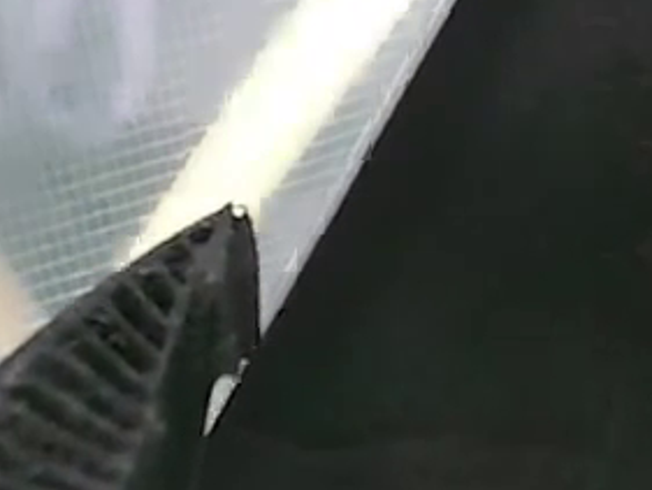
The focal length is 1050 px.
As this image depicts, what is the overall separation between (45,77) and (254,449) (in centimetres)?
6.3

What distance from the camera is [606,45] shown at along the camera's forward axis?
0.148 m

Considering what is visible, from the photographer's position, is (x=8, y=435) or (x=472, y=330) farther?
(x=472, y=330)

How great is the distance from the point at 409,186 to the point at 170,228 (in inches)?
1.41

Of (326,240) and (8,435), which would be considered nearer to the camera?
(8,435)

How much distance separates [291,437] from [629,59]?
7.5 centimetres

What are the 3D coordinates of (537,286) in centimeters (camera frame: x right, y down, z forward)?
(3.1, 0.6, 15.6)

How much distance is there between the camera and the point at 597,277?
0.156 meters

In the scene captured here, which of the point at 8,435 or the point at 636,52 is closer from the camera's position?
the point at 8,435

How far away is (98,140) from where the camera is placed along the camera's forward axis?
0.139m

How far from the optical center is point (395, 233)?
0.154 metres

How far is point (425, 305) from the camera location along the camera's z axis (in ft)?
0.514

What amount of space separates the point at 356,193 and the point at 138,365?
54 mm

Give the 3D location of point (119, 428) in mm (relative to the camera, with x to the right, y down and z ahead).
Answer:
(-18, 16, 94)

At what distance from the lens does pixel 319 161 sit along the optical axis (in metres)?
0.138

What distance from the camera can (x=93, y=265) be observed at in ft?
0.466

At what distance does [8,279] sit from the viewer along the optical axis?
5.63 inches

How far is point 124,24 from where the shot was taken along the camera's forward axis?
5.36 inches

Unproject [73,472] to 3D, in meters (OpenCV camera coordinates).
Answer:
(-0.021, 0.018, 0.089)

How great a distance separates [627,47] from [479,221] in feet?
0.108
